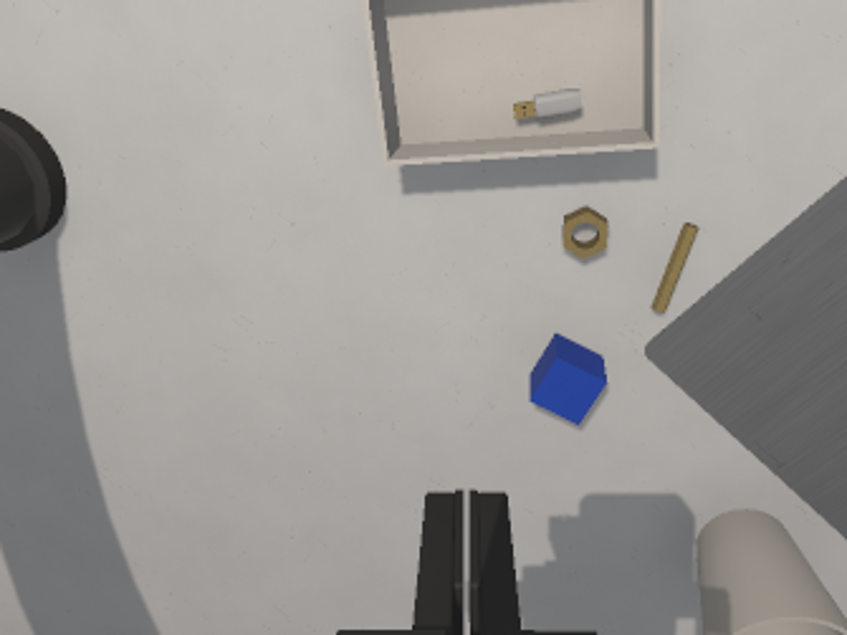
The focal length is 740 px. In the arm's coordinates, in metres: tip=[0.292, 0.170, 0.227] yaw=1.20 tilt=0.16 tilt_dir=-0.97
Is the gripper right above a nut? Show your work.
Nut: pixel (595, 241)
Where the gripper would land: (512, 175)
Error right in the picture ≈ 0.051 m
Error up in the picture ≈ -0.037 m
Picture right, in the arm's axes = (cos(yaw), sin(yaw)) = (cos(1.20), sin(1.20)) = (0.362, 0.932)
Picture up, in the arm's axes = (-sin(yaw), cos(yaw)) = (-0.932, 0.362)
Move = error right * picture right + error up * picture up = 0.051 * (0.362, 0.932) + (-0.037) * (-0.932, 0.362) = (0.053, 0.034) m
Goal = tip + move = (0.292, 0.170) + (0.053, 0.034) = (0.345, 0.204) m
Length of the move = sqrt(0.053^2 + 0.034^2) = 0.063 m
Lined up (within 0.02 m)? 0.063 >= 0.02, so no
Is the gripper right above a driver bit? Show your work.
Driver bit: pixel (673, 266)
Where the gripper would land: (512, 175)
Error right in the picture ≈ 0.098 m
Error up in the picture ≈ -0.052 m
Picture right, in the arm's axes = (cos(yaw), sin(yaw)) = (cos(1.20), sin(1.20)) = (0.362, 0.932)
Picture up, in the arm's axes = (-sin(yaw), cos(yaw)) = (-0.932, 0.362)
Move = error right * picture right + error up * picture up = 0.098 * (0.362, 0.932) + (-0.052) * (-0.932, 0.362) = (0.084, 0.073) m
Goal = tip + move = (0.292, 0.170) + (0.084, 0.073) = (0.376, 0.243) m
Length of the move = sqrt(0.084^2 + 0.073^2) = 0.111 m
Lined up (within 0.02 m)? 0.111 >= 0.02, so no
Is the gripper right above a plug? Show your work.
Plug: pixel (549, 104)
Where the gripper would land: (512, 175)
Error right in the picture ≈ 0.020 m
Error up in the picture ≈ 0.044 m
Picture right, in the arm's axes = (cos(yaw), sin(yaw)) = (cos(1.20), sin(1.20)) = (0.362, 0.932)
Picture up, in the arm's axes = (-sin(yaw), cos(yaw)) = (-0.932, 0.362)
Move = error right * picture right + error up * picture up = 0.020 * (0.362, 0.932) + 0.044 * (-0.932, 0.362) = (-0.034, 0.035) m
Goal = tip + move = (0.292, 0.170) + (-0.034, 0.035) = (0.258, 0.205) m
Length of the move = sqrt((-0.034)^2 + 0.035^2) = 0.049 m
Lined up (within 0.02 m)? 0.049 >= 0.02, so no
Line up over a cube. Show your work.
Cube: pixel (567, 378)
Where the gripper would land: (512, 175)
Error right in the picture ≈ 0.038 m
Error up in the picture ≈ -0.116 m
Picture right, in the arm's axes = (cos(yaw), sin(yaw)) = (cos(1.20), sin(1.20)) = (0.362, 0.932)
Picture up, in the arm's axes = (-sin(yaw), cos(yaw)) = (-0.932, 0.362)
Move = error right * picture right + error up * picture up = 0.038 * (0.362, 0.932) + (-0.116) * (-0.932, 0.362) = (0.122, -0.007) m
Goal = tip + move = (0.292, 0.170) + (0.122, -0.007) = (0.414, 0.163) m
Length of the move = sqrt(0.122^2 + (-0.007)^2) = 0.122 m
Lined up before the move (within 0.02 m)? 0.122 >= 0.02, so no
